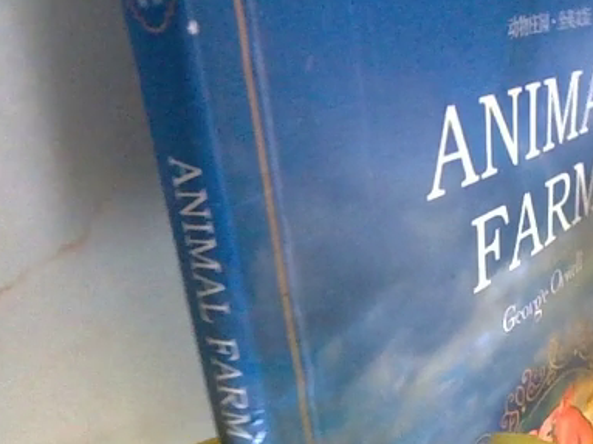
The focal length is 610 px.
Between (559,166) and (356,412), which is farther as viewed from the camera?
(559,166)

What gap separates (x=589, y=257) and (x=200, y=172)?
9.9 centimetres

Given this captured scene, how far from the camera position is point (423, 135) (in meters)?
0.084

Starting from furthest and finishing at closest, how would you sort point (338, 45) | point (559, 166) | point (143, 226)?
point (559, 166), point (143, 226), point (338, 45)

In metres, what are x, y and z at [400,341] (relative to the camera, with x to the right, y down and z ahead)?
(0.015, 0.018, 0.088)

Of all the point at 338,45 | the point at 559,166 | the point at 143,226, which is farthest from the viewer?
the point at 559,166

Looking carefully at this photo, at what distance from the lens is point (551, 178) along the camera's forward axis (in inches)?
4.36

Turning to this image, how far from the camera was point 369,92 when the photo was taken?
75 mm

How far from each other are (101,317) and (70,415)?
0.015 m

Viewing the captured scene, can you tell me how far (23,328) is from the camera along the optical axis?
85 mm

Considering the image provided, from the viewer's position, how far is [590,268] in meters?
0.129

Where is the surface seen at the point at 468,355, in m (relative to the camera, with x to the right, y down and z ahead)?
(0.029, 0.023, 0.101)

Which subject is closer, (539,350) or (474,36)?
(474,36)

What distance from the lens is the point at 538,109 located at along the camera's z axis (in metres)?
0.104

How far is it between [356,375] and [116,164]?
0.044 metres

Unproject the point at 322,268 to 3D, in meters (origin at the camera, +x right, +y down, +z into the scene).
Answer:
(0.003, 0.006, 0.075)

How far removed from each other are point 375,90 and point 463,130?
21mm

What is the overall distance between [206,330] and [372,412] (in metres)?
0.030

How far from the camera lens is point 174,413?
9.9 cm

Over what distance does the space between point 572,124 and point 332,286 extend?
6.7cm

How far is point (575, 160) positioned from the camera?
0.116m

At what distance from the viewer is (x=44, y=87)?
8.1 cm
